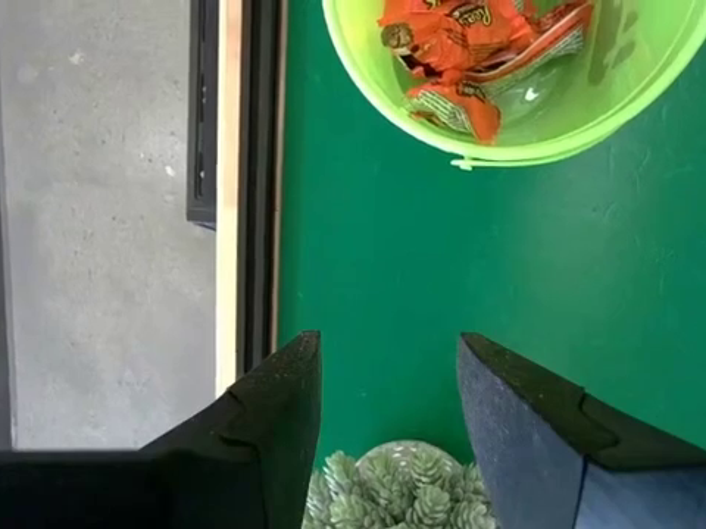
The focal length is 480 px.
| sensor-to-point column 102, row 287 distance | 131.6 centimetres |
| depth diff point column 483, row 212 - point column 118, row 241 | -98.3 centimetres |
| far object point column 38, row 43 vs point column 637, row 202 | point column 38, row 43 |
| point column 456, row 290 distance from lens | 31.3 centimetres |
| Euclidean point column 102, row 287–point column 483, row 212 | 128.3 centimetres |
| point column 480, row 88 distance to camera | 26.4 centimetres |
